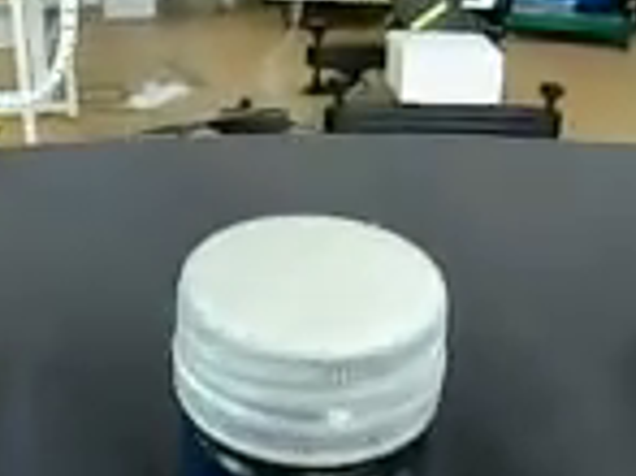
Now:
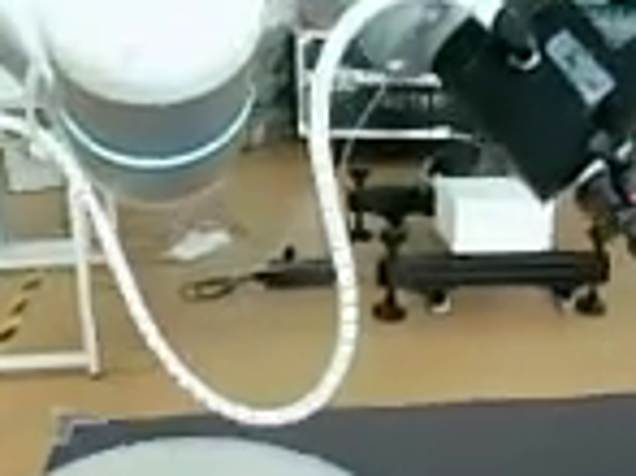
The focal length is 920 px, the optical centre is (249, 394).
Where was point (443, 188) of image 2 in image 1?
[395, 41]
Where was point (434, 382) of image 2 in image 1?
hidden
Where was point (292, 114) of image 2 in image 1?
out of view
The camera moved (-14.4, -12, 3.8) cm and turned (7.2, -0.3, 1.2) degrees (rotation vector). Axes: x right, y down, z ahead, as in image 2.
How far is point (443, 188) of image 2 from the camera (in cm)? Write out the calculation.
Same point in image 1: (395, 41)
Lens distortion: too large to triangulate
Estimated depth ≈ 257.9 cm
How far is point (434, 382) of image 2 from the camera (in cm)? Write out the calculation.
Same point in image 1: hidden, so can't triangulate
Estimated depth ≈ 223.9 cm
